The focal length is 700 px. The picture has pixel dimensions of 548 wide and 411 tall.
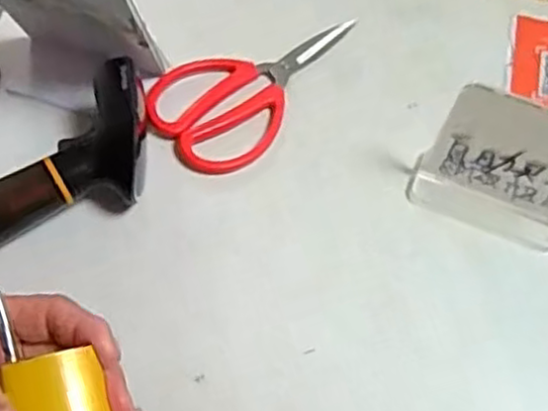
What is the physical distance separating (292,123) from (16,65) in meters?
0.218

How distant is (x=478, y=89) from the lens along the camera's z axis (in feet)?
1.492

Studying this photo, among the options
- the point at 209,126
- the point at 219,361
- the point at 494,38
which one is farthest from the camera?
the point at 494,38

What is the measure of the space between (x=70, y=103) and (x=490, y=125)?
0.299m

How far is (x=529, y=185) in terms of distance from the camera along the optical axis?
1.609 feet

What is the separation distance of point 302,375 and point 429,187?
171mm

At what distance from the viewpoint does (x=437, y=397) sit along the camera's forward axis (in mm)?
454

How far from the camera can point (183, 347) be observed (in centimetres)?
44.1

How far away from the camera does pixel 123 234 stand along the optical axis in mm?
473

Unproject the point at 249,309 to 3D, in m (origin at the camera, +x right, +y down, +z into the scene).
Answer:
(-0.017, 0.070, 0.461)

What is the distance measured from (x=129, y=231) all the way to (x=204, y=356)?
10.2 cm

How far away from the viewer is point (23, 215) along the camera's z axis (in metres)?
0.456

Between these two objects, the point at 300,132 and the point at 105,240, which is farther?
the point at 300,132

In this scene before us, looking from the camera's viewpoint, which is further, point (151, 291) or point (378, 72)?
point (378, 72)

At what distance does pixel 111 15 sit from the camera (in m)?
0.443

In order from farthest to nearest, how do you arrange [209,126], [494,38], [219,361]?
[494,38], [209,126], [219,361]

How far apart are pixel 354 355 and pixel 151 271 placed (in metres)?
0.145

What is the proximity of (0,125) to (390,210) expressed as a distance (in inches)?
11.49

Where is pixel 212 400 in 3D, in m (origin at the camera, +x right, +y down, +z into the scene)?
(-0.039, 0.123, 0.430)

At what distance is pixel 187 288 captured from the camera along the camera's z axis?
0.460 metres

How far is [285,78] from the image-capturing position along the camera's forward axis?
55.6 centimetres

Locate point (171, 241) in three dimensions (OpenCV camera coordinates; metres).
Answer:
(-0.071, 0.025, 0.476)
